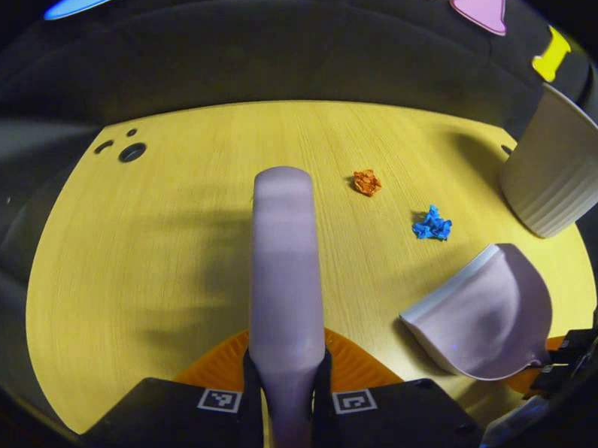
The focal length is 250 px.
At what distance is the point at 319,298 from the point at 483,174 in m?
0.436

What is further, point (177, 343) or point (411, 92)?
point (411, 92)

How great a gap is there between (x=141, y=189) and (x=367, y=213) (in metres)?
0.294

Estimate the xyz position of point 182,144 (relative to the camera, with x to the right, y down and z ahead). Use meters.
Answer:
(-0.181, -0.142, 0.326)

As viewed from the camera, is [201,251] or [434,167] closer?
[201,251]

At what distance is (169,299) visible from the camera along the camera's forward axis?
0.651ft

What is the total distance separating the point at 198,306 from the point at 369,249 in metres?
0.183

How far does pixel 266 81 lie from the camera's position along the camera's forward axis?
35.9cm

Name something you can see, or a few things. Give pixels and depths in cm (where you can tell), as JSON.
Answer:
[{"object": "orange paper scrap", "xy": [366, 183], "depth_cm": 29.1}, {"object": "yellow desktop", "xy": [142, 249], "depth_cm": 22.4}, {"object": "white ribbed garbage bin", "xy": [556, 174]}, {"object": "small broom", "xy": [285, 264], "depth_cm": 12.1}, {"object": "dustpan", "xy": [484, 320]}, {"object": "blue paper scrap", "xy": [432, 223], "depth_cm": 25.9}]

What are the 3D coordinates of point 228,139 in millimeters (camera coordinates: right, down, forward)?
(-106, -147, 335)

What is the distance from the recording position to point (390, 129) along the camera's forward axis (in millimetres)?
383

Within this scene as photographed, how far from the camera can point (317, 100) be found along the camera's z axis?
42.4 centimetres

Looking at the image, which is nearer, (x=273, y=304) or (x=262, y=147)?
(x=273, y=304)

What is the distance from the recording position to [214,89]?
1.156 feet

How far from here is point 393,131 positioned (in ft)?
1.244

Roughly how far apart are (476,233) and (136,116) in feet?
2.095

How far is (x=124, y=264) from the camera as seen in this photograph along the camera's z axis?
211 mm

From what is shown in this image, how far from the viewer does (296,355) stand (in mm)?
97
